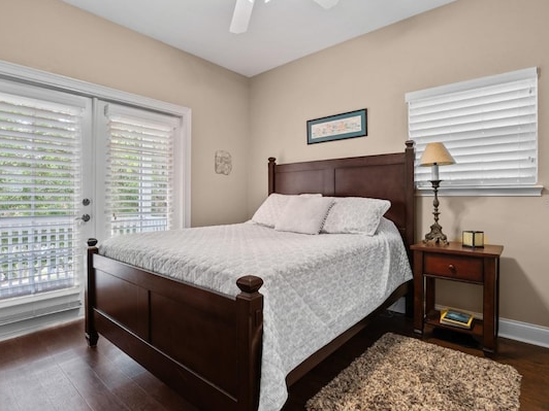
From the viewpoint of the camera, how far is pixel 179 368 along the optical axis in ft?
4.84

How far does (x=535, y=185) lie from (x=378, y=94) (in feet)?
4.88

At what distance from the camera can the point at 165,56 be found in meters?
3.25

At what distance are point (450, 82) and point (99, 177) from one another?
10.5 ft

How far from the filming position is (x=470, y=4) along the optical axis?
264 cm

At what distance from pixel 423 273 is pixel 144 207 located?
260 cm

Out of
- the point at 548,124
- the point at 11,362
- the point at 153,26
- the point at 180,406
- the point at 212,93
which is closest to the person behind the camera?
the point at 180,406

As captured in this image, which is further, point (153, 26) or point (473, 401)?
point (153, 26)

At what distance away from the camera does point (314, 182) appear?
3.49 meters

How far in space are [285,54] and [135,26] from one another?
1.61 meters

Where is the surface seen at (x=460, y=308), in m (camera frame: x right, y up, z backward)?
(1.55, -0.87, -2.74)

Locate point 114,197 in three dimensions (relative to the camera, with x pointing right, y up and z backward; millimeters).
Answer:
(-1531, 77, -2861)

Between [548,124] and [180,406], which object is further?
[548,124]

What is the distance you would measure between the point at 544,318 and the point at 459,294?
20.6 inches

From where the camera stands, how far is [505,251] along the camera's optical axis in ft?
8.37

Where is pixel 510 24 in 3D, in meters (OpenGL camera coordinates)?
(1.77, 1.38, -2.49)

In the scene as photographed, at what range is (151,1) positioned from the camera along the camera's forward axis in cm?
254

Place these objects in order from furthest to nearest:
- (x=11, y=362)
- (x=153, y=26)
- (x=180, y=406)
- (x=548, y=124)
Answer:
(x=153, y=26)
(x=548, y=124)
(x=11, y=362)
(x=180, y=406)

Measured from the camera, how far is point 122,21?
9.22 ft

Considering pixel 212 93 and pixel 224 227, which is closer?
pixel 224 227

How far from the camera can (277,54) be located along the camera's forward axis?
3571mm

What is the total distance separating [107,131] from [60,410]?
87.3 inches

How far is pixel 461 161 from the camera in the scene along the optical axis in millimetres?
2716
